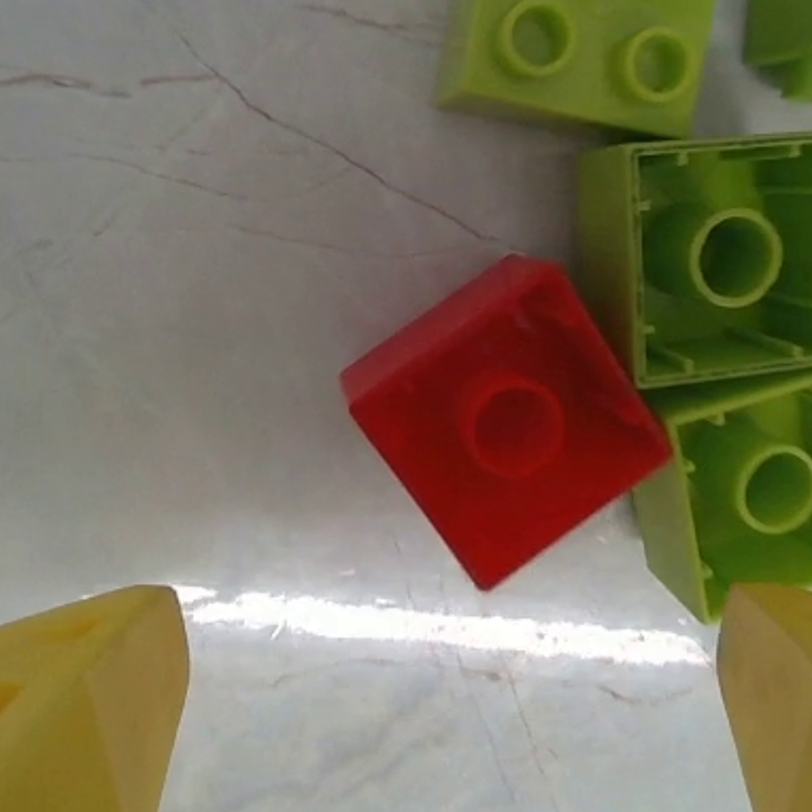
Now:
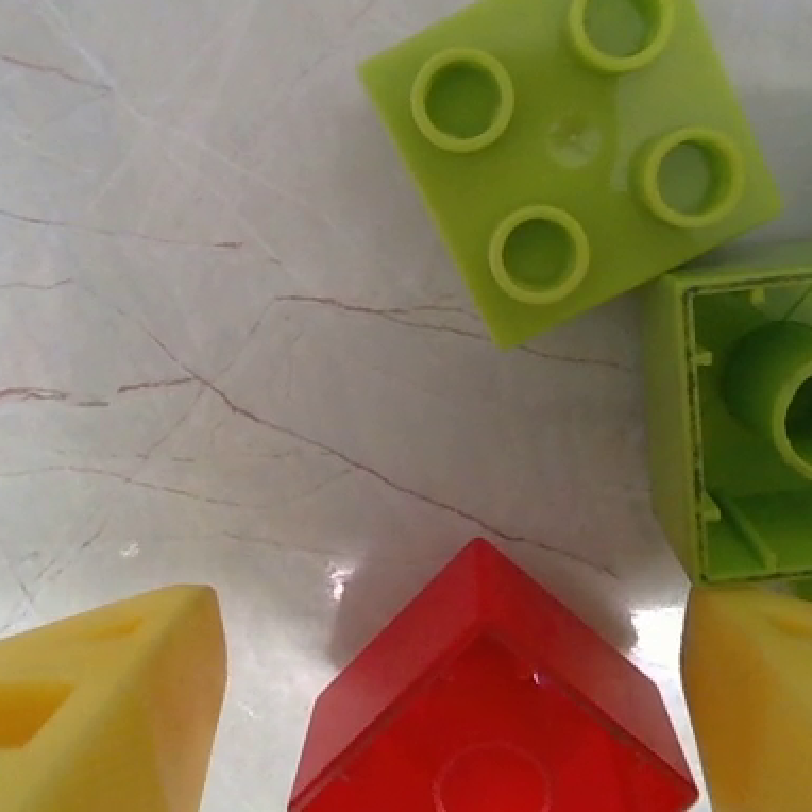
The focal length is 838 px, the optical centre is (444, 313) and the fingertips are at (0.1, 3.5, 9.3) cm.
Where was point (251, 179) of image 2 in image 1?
out of view
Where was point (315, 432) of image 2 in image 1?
[322, 132]
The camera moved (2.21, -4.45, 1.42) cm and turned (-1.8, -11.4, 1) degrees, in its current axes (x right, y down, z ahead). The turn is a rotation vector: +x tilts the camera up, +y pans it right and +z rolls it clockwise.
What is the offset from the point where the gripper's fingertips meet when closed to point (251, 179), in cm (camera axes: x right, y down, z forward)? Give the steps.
In image 1: out of view, so can't triangulate
Depth ≈ 10.0 cm
Right of the camera = (x - centre x) × depth / focal length = (251 - 444) × 10.0 / 838 = -2.3 cm
Down from the camera = (y - centre y) × depth / focal length = (179 - 313) × 10.0 / 838 = -1.6 cm
From the fingertips = (right, down, depth) - fingertips = (-2.3, -1.6, 10.0) - (0.1, 3.5, 9.3) = (-2.4, -5.1, 0.7) cm
Would closing now pinch that exact spot? no
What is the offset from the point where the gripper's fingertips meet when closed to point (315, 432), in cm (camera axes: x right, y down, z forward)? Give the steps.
In image 1: (322, 132)
Lens distortion: small
Without the rotation = (322, 132) rotated by (1.8, 11.4, -1) degrees = (486, 107)
Shift in y = 107 - 432 = -325 px
Pixels from centre = 107 - 313 = -206 px
Depth = (focal length × move down - pixels from centre × move ahead) / shift = (838 × (-4.45) - (-206) × 1.42) / (-325) = (-3729.1 - (-292.52)) / (-325) = -3436.58 / (-325) = 10.6 cm
Right of the camera = (x - centre x) × depth / focal length = (315 - 444) × 10.6 / 838 = -1.6 cm
Down from the camera = (y - centre y) × depth / focal length = (432 - 313) × 10.6 / 838 = 1.5 cm
From the fingertips = (right, down, depth) - fingertips = (-1.6, 1.5, 10.6) - (0.1, 3.5, 9.3) = (-1.7, -2.0, 1.3) cm
Would closing now pinch that exact spot? no
